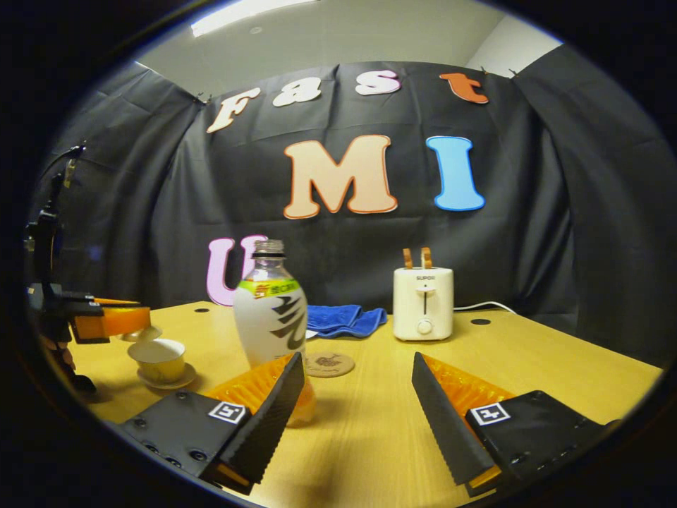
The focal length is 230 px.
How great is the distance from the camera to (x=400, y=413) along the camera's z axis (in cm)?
17.7

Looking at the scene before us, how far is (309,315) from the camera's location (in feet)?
1.802

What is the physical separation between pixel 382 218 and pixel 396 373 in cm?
49.8

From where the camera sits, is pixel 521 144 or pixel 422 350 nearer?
pixel 422 350

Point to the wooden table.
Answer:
[545, 374]

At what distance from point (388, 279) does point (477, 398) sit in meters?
0.598

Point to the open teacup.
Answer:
(159,360)

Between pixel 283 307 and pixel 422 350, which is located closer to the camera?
pixel 283 307

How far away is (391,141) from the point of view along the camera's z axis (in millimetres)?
635

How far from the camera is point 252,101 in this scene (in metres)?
0.785

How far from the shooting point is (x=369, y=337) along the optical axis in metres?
0.443

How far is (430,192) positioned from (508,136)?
0.438 meters

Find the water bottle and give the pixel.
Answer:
(271, 317)

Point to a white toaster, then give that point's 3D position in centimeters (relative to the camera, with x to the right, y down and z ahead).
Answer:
(423, 303), at (15.9, 10.7, 39.4)

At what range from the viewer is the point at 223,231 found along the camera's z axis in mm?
821

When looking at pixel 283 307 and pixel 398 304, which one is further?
pixel 398 304

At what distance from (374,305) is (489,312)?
0.361 metres

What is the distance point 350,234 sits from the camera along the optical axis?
0.678 m

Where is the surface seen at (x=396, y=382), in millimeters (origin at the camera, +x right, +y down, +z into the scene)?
(73, 197, 249)

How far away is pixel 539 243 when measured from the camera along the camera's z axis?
512 mm

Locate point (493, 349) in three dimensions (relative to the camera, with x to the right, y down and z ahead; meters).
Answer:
(0.271, 0.195, 0.297)
